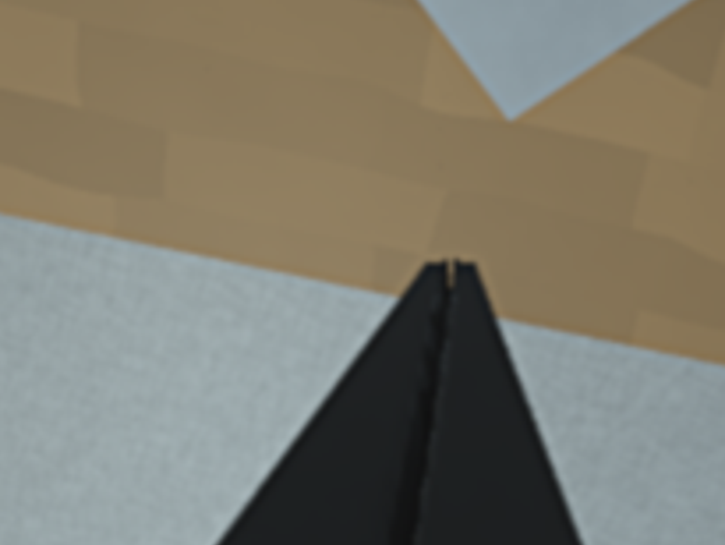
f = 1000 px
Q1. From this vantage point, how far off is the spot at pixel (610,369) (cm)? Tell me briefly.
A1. It's roughly 48.6 centimeters from the lens.

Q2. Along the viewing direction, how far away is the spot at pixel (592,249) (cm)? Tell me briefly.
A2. Estimated at 45.6 centimeters.

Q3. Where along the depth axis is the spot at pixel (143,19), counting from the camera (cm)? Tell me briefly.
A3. The camera is 43.8 centimeters from the spot at pixel (143,19).

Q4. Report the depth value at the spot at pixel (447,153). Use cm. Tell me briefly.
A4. That's 44.5 centimeters.

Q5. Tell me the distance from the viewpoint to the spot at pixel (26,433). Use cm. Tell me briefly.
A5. Somewhere near 55.0 centimeters.

